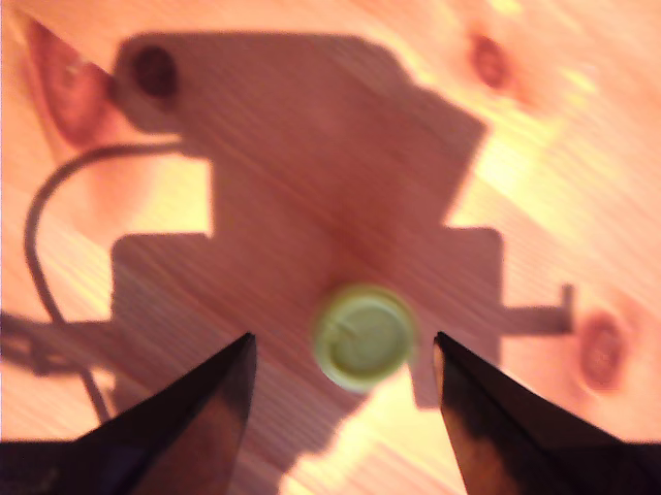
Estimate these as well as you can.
> I wonder if the spot at (324, 53) is further away from the camera than the capsule located at (363, 338).
a. Yes
b. No
a
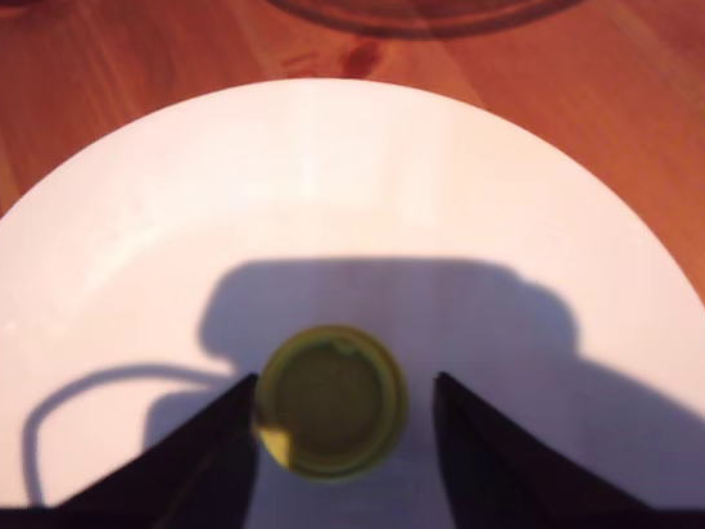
> I wonder if the green coffee capsule located at (330, 403) is further away from the camera than the spot at (0, 229).
a. Yes
b. No
b
